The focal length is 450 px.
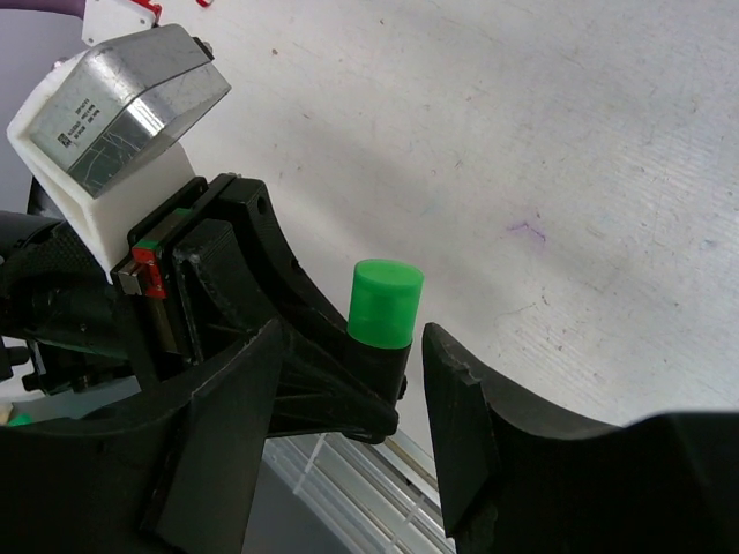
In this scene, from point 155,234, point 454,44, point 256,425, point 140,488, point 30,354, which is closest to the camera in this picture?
point 140,488

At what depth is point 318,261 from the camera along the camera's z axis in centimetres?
39.4

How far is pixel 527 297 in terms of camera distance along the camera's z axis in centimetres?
30.9

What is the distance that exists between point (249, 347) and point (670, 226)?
0.258 meters

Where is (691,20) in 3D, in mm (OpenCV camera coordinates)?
(178, -146, 249)

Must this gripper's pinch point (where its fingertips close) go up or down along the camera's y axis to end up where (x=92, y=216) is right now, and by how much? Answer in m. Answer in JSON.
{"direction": "up", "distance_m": 0.037}

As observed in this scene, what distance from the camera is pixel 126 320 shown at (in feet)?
0.512

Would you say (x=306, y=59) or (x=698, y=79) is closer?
(x=698, y=79)

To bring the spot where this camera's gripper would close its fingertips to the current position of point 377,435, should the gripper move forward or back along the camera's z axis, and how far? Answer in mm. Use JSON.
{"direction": "forward", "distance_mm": 53}

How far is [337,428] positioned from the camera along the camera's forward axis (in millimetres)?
200

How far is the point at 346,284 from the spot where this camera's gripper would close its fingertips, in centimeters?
23.3

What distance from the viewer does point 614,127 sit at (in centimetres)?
27.2

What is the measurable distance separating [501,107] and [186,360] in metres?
0.255

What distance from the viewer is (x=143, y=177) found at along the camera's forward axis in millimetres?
153

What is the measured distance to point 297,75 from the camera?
1.258 feet

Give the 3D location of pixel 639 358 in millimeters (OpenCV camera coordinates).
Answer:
(167, 46, 279)

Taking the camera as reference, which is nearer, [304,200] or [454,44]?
[454,44]

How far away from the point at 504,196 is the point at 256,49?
10.32 inches

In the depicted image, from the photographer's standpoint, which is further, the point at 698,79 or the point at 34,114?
the point at 698,79

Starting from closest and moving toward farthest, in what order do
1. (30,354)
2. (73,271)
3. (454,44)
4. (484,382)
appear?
1. (484,382)
2. (73,271)
3. (454,44)
4. (30,354)

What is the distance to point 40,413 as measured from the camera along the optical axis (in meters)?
0.671

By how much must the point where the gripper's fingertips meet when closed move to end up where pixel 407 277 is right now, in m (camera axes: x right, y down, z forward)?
(0.020, -0.019, 0.023)

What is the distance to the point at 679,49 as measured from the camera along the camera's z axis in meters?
0.252

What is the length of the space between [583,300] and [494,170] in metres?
0.105

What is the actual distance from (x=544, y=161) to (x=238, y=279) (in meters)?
0.222

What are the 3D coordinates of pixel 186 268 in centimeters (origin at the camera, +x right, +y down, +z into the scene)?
(-6.0, -0.5, 14.7)

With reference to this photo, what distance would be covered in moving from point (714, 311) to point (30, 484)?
315mm
